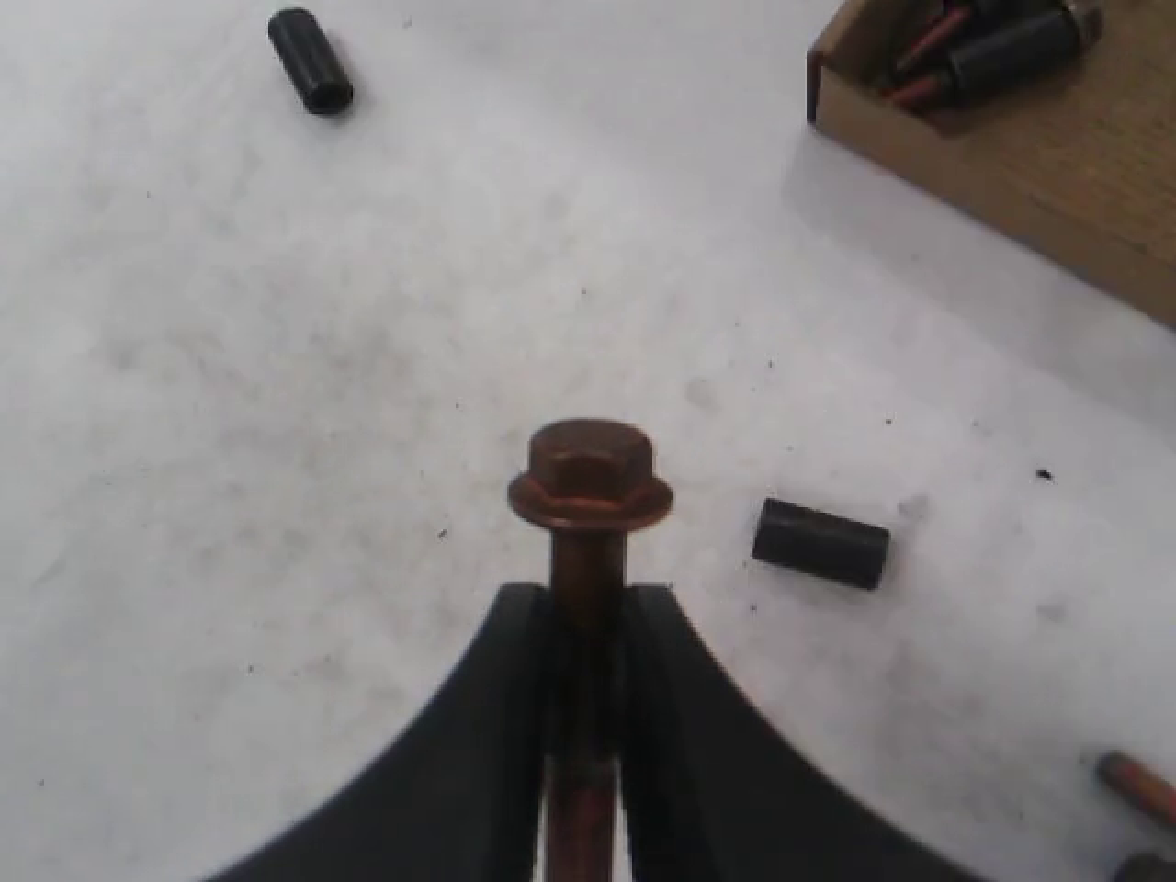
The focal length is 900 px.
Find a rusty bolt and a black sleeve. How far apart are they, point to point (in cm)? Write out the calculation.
Rusty bolt: pixel (588, 484), depth ≈ 10.7 cm
Black sleeve: pixel (822, 544), depth ≈ 24.1 cm
Offset across the image ≈ 6.8 cm
Depth offset = 24.1 − 10.7 = 13.4 cm
Straight-line distance = √(offset across the image² + depth offset²) = √(6.8² + 13.4²) = 15.0 cm
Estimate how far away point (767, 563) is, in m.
0.250
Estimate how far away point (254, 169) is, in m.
0.313
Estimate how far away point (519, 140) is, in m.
0.298
